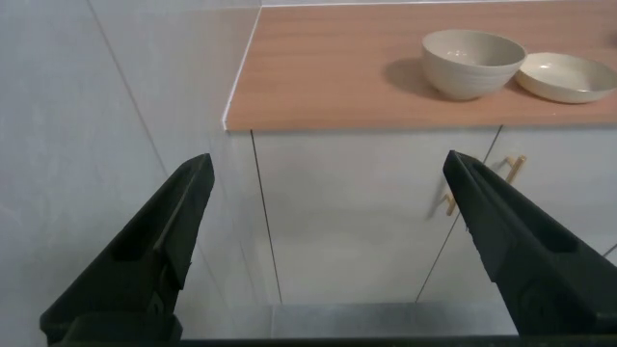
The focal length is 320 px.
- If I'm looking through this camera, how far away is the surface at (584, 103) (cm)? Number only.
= 48.0
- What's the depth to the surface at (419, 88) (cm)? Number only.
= 52.7
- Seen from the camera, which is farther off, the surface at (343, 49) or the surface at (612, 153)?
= surface at (343, 49)
